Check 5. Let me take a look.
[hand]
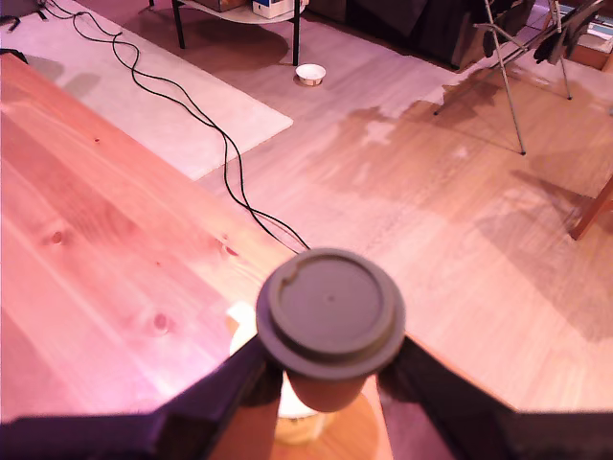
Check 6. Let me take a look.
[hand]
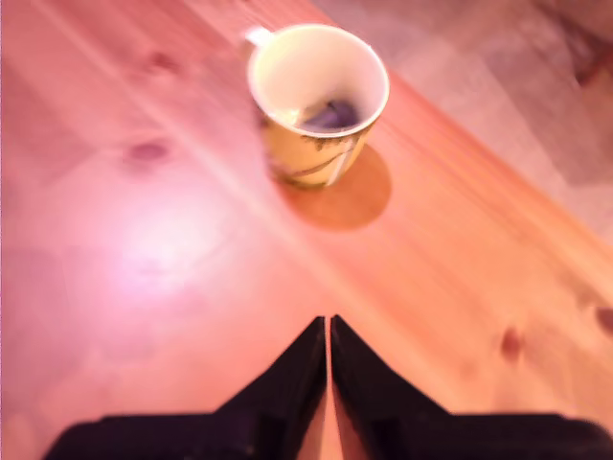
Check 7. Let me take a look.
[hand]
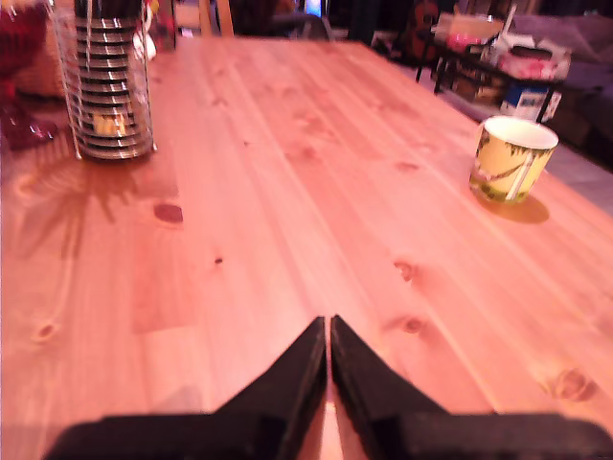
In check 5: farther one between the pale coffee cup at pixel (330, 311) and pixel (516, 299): pixel (516, 299)
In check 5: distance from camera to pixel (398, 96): 2.04m
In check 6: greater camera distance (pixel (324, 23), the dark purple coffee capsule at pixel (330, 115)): pixel (324, 23)
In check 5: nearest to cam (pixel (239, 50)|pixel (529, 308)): pixel (529, 308)
